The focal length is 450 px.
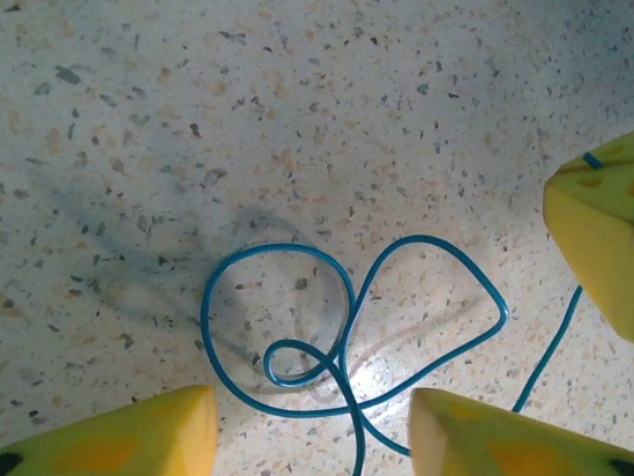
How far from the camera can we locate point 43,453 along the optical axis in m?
0.06

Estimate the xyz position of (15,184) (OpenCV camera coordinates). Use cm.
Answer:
(-6.4, -1.1, 9.3)

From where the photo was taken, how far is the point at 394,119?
5.30 inches

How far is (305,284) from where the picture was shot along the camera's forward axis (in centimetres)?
12.3

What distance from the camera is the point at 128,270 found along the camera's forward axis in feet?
0.34

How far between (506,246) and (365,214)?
0.06m

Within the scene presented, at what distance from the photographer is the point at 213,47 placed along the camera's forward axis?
111 millimetres

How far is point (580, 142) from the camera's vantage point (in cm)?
17.1

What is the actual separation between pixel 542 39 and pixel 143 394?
0.564ft

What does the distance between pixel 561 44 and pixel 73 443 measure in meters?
0.19

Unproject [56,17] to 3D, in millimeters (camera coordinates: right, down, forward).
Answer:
(-57, -48, 96)

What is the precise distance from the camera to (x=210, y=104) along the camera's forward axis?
11.1 centimetres

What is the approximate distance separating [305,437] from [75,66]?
0.11 m

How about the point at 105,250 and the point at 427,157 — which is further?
the point at 427,157

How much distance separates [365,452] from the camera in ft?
0.43

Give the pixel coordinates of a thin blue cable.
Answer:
[277,247]

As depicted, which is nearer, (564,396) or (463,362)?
(463,362)
